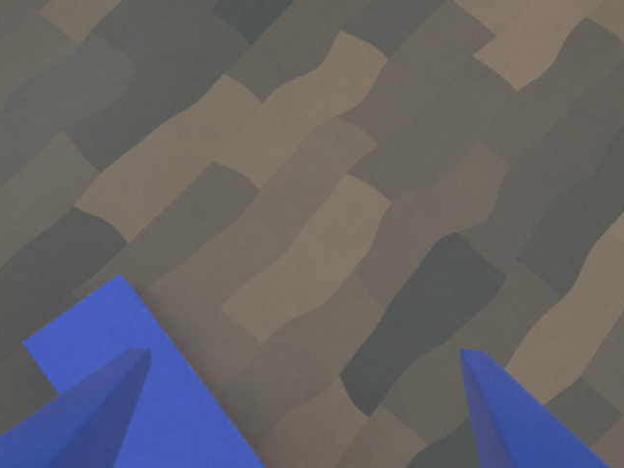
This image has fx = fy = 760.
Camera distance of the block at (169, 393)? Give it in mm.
about 242 mm

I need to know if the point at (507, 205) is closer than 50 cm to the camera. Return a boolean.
true

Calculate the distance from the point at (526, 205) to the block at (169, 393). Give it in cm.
about 15.1 cm

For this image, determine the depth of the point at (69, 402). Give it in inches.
about 5.6 in

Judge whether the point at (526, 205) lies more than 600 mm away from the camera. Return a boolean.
false

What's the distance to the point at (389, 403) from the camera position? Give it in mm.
about 272 mm

